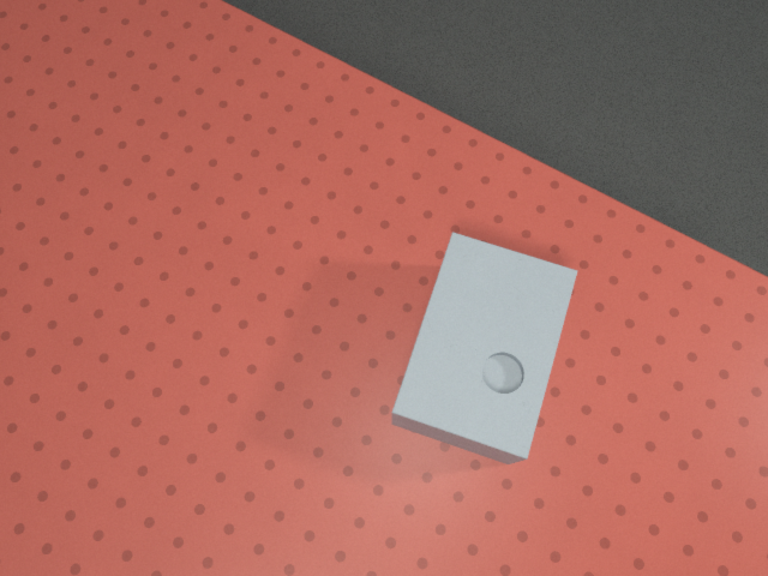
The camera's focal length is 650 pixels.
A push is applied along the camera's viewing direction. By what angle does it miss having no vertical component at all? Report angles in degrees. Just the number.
72
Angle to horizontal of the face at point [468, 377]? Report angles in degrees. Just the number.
0
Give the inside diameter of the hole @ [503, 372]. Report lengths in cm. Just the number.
3
